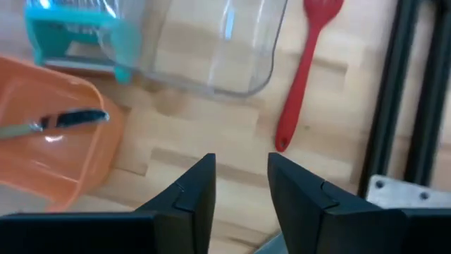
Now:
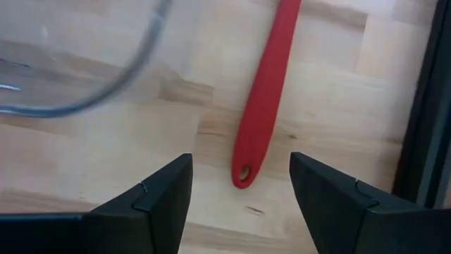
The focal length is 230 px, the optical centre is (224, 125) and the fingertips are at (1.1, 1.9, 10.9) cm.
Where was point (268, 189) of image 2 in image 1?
[294, 154]
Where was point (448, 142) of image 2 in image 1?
[388, 136]
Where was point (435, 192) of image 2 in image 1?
[382, 166]
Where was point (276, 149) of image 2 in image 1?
[298, 133]
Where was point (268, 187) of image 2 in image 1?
[294, 153]
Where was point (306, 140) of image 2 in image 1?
[315, 129]
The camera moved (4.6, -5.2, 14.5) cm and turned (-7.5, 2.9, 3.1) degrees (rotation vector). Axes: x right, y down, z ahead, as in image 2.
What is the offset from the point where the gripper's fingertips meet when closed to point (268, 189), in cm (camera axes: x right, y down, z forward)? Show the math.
In image 1: (294, 154)
Lens distortion: small
Without the rotation = (294, 154) rotated by (7.5, -2.9, -3.1) degrees = (282, 120)
Parallax in y = 120 - 189 = -69 px
Pixels from centre = 120 - 125 = -5 px
Depth = (focal length * move down - pixels from centre * move ahead) / parallax = (230 * (-5.2) - (-5) * 14.5) / (-69) = (-1196 - (-72.5)) / (-69) = -1123.5 / (-69) = 16.3 cm
Right of the camera = (x - centre x) * depth / focal length = (268 - 224) * 16.3 / 230 = 3.1 cm
Down from the camera = (y - centre y) * depth / focal length = (189 - 125) * 16.3 / 230 = 4.5 cm
From the fingertips = (right, down, depth) - fingertips = (3.1, 4.5, 16.3) - (1.1, 1.9, 10.9) = (2.0, 2.6, 5.4) cm
Is that point where the fingertips would close? no
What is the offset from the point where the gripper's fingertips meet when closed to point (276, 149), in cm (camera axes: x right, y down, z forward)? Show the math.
In image 1: (298, 133)
Lens distortion: small
Without the rotation = (298, 133) rotated by (7.5, -2.9, -3.1) degrees = (285, 99)
Parallax in y = 99 - 149 = -50 px
Pixels from centre = 99 - 125 = -26 px
Depth = (focal length * move down - pixels from centre * move ahead) / parallax = (230 * (-5.2) - (-26) * 14.5) / (-50) = (-1196 - (-377)) / (-50) = -819 / (-50) = 16.4 cm
Right of the camera = (x - centre x) * depth / focal length = (276 - 224) * 16.4 / 230 = 3.7 cm
Down from the camera = (y - centre y) * depth / focal length = (149 - 125) * 16.4 / 230 = 1.7 cm
From the fingertips = (right, down, depth) - fingertips = (3.7, 1.7, 16.4) - (1.1, 1.9, 10.9) = (2.6, -0.2, 5.5) cm
Is that point where the fingertips would close? no
